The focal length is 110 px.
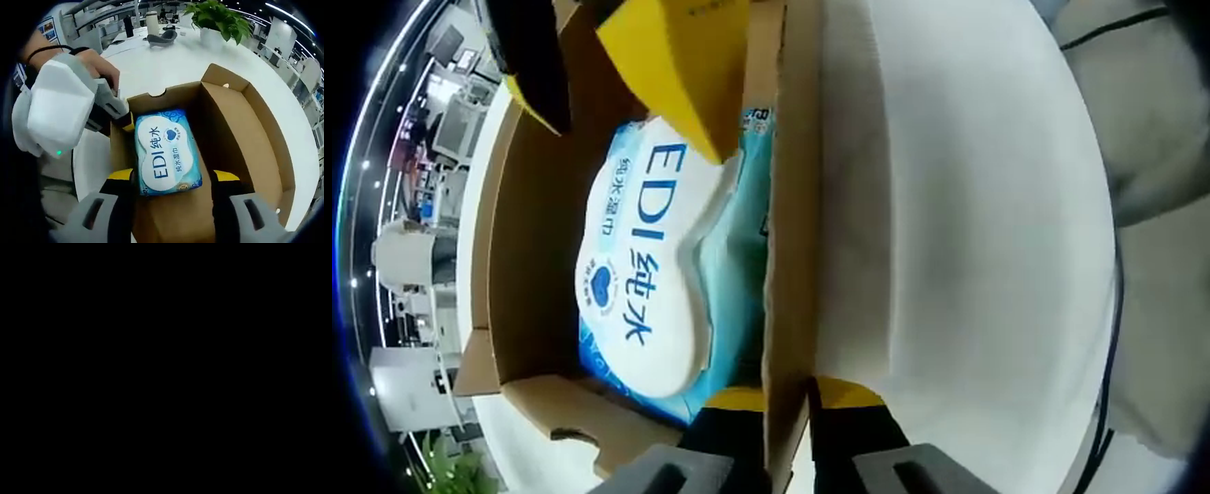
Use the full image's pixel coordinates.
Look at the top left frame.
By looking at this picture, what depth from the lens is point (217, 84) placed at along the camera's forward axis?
7.17 inches

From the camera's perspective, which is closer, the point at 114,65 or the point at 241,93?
the point at 241,93

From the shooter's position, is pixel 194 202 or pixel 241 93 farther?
pixel 241 93

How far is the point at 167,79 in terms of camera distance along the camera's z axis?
1.012ft

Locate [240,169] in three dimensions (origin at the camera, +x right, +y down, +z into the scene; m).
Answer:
(0.091, 0.060, 0.107)

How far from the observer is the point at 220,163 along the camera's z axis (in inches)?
6.20

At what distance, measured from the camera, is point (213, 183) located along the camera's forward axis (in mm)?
88

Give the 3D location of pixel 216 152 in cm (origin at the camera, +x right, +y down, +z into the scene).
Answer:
(7.8, 5.0, 16.7)

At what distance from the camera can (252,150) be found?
11.6 cm

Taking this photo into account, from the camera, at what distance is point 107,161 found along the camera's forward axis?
0.190 meters

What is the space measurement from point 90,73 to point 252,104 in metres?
0.307

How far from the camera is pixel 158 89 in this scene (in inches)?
11.32

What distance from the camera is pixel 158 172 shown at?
128 millimetres

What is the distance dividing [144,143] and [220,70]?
177mm

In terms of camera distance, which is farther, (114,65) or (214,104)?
(114,65)

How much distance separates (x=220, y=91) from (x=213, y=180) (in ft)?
0.489

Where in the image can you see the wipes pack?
(166, 152)

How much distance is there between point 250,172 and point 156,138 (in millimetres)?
136
